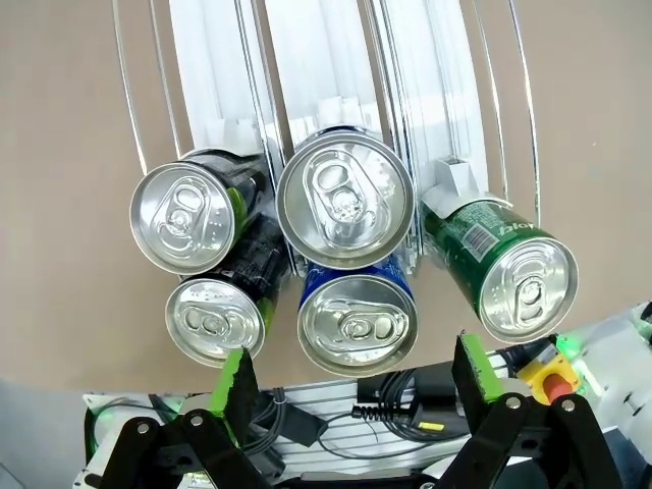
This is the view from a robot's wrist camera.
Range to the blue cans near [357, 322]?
It's roughly 149 millimeters from the lens.
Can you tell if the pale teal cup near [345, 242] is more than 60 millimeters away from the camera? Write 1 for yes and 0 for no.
I can't find the pale teal cup in this picture.
